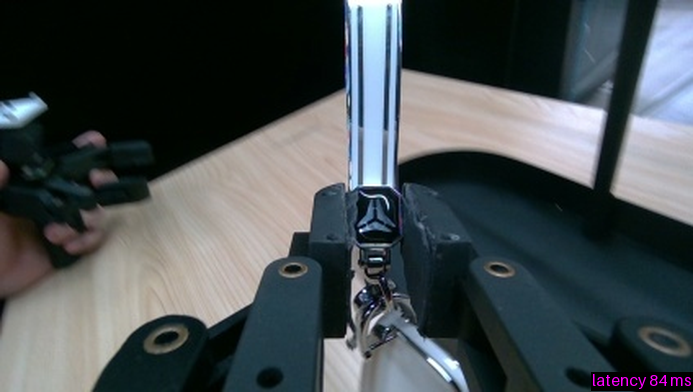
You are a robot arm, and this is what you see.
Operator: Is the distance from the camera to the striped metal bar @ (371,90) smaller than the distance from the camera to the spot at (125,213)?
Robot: Yes.
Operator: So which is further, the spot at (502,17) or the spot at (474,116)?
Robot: I think the spot at (502,17).
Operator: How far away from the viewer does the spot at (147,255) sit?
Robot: Around 0.355m.
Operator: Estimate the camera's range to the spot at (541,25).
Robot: 1.238m from the camera.
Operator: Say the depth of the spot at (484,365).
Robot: The camera is 0.068m from the spot at (484,365).
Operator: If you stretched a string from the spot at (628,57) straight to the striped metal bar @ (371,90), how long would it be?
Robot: It comes to 0.158m.
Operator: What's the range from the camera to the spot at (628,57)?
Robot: Roughly 0.174m from the viewpoint.
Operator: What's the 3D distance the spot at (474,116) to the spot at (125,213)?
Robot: Estimated: 0.440m.
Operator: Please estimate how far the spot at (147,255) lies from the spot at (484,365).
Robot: Roughly 0.366m in a straight line.
